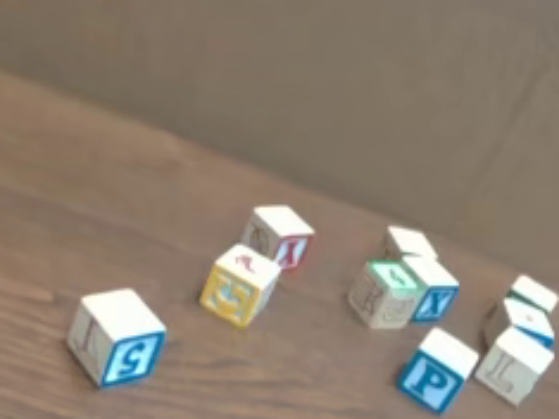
<question>To bring the whitish cube @ (434,377) toward the pale wooden cube @ (117,336), should the gripper drag it rightward in the image?</question>
<answer>no</answer>
<question>The whitish cube @ (434,377) is not as close as the pale wooden cube @ (117,336) to which side edge of the photo, left or right?</question>
<answer>left</answer>
